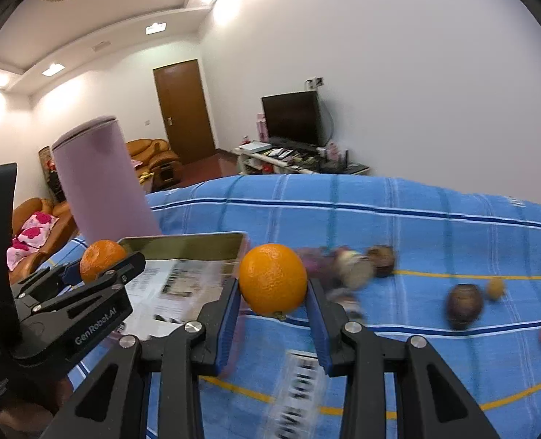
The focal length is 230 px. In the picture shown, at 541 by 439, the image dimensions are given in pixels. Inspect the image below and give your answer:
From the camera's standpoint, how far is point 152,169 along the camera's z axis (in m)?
2.869

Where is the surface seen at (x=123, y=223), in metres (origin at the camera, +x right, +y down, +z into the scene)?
(-0.222, 0.005, 0.287)

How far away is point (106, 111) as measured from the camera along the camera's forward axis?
114.91 inches

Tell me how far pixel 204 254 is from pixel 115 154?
0.200 metres

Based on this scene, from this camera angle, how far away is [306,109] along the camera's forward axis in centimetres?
158.9

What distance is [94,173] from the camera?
0.769 ft

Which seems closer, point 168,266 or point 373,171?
point 168,266

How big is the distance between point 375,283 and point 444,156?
1184 mm

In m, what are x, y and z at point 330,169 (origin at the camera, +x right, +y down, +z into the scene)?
(0.391, -0.329, 1.401)

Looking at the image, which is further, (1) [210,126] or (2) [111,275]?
(1) [210,126]

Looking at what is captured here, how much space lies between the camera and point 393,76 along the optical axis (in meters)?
0.981

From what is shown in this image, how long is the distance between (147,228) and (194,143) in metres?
4.270

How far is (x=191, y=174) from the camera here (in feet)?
11.545

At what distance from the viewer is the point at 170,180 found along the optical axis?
3.086 meters

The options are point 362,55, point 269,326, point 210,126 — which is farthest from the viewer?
point 210,126

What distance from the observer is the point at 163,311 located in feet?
0.718

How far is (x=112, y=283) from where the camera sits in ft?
0.388

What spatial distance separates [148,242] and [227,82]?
133.57 inches

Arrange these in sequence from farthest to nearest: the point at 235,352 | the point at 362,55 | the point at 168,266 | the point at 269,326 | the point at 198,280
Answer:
1. the point at 362,55
2. the point at 168,266
3. the point at 198,280
4. the point at 269,326
5. the point at 235,352

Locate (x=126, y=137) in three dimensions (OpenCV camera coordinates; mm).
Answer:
(-2653, -1538, 3344)

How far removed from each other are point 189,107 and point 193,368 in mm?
4598

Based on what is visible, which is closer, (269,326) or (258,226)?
(269,326)

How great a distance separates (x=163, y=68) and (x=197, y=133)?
1.574 metres
